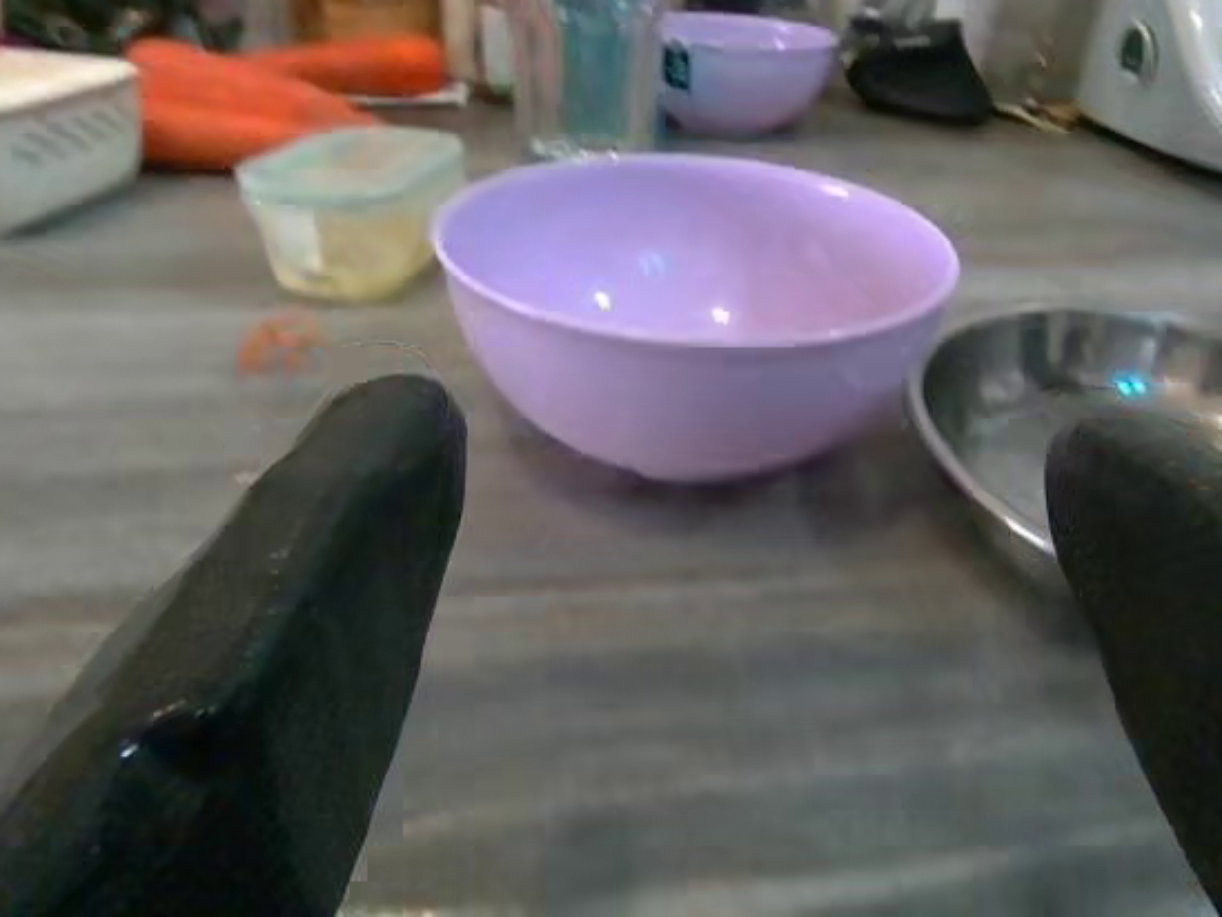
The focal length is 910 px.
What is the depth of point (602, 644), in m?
0.202
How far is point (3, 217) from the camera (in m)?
0.368
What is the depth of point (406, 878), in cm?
15.4
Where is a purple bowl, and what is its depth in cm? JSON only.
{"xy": [693, 306], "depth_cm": 30.6}
